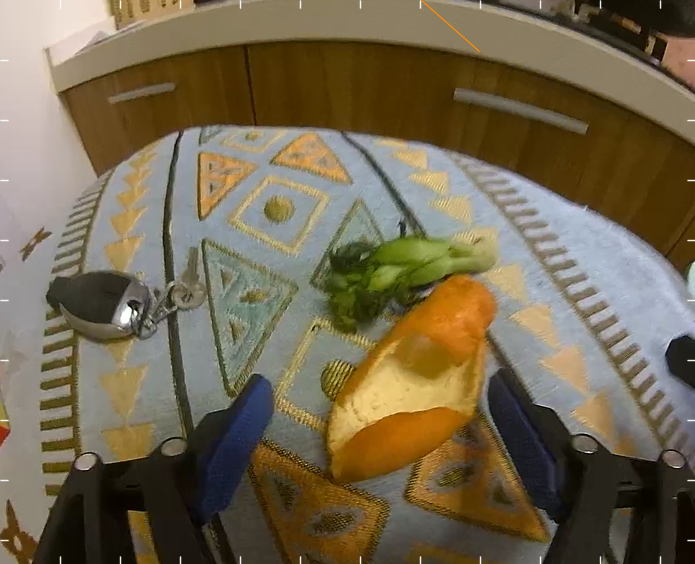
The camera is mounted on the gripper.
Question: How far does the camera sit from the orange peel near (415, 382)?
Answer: 103 millimeters

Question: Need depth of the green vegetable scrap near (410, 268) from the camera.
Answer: 138 millimeters

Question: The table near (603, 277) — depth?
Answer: 163 millimeters

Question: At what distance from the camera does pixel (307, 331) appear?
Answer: 141 millimeters

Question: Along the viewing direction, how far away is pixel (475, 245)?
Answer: 157 millimeters

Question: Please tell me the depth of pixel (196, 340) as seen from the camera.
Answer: 136 millimeters

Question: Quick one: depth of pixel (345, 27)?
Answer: 251 millimeters

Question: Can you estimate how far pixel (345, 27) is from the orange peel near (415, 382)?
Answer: 308 millimeters

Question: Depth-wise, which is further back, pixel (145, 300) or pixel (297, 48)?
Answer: pixel (297, 48)

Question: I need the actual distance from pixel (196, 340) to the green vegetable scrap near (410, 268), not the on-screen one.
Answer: 98 millimeters

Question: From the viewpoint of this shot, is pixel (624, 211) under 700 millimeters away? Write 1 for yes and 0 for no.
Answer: 1

